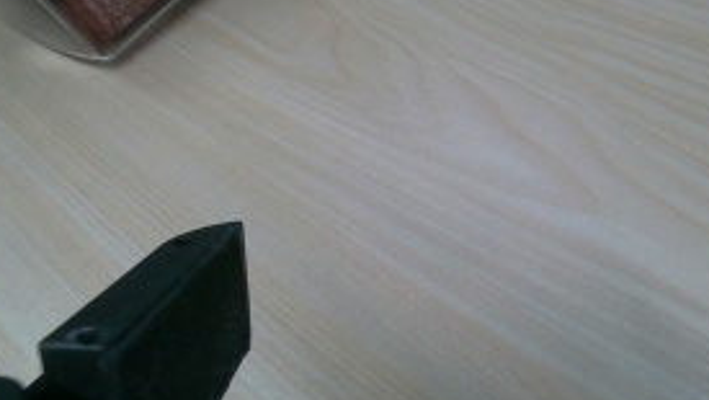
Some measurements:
Of the spot at pixel 266,194 and the spot at pixel 58,354, the one sitting further away is the spot at pixel 266,194.
Between the spot at pixel 73,233 and the spot at pixel 418,272, the object deeper in the scene is the spot at pixel 73,233.
Looking through the camera, the spot at pixel 516,344 is about 14.2 cm away.
The depth of the spot at pixel 470,176 is 17.2 cm.
In this image, the depth of the spot at pixel 63,1 is roughly 20.0 cm.
